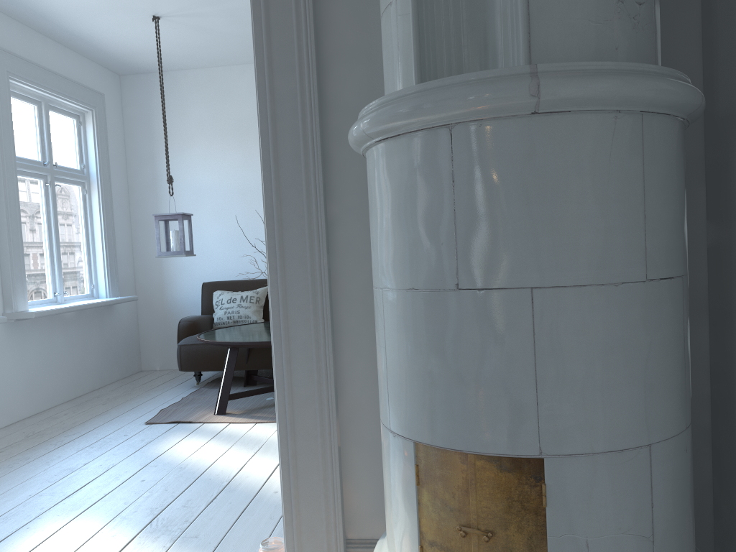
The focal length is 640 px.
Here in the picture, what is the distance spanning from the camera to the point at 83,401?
490cm

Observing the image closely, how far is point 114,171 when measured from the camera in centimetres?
583

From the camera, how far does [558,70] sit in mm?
1125

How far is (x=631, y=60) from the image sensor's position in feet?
4.06

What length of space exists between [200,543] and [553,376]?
1.68 m

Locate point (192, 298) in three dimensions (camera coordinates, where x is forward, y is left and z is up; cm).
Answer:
(606, 166, -10)

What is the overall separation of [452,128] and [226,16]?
13.4ft

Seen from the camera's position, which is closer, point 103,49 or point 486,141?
point 486,141

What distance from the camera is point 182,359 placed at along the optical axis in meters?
5.12

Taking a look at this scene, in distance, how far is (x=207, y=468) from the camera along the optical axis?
3160mm

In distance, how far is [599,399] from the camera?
46.4 inches

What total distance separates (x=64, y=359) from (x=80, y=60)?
2497 millimetres

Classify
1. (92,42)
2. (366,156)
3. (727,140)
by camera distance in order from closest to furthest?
(366,156), (727,140), (92,42)

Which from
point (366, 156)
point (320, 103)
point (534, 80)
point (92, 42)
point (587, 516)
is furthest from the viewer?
point (92, 42)

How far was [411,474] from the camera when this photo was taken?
134 centimetres

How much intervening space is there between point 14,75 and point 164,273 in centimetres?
219

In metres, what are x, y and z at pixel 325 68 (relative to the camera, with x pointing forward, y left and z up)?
(1.82, 0.12, 0.63)

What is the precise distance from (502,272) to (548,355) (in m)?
0.17

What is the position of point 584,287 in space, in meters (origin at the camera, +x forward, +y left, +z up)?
(1.16, -0.40, 0.00)

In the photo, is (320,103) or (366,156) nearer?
(366,156)

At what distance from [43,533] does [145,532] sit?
0.42 meters

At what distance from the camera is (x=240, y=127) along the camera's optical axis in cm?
590

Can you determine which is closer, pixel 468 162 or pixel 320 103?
pixel 468 162
